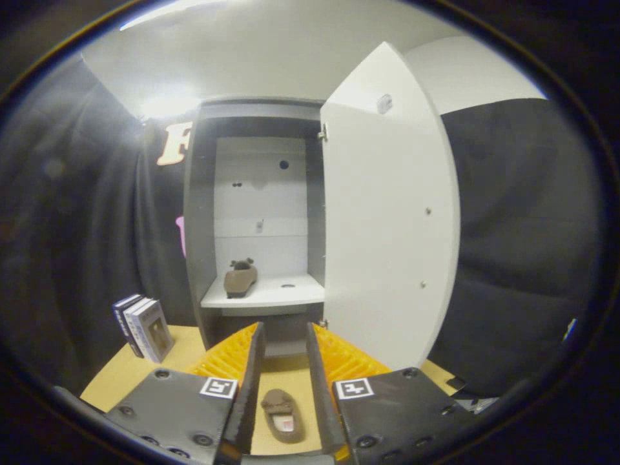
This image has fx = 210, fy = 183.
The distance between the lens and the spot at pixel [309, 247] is 79 cm.
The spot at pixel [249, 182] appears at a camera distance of 75 cm.
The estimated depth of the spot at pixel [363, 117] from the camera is 35 cm.
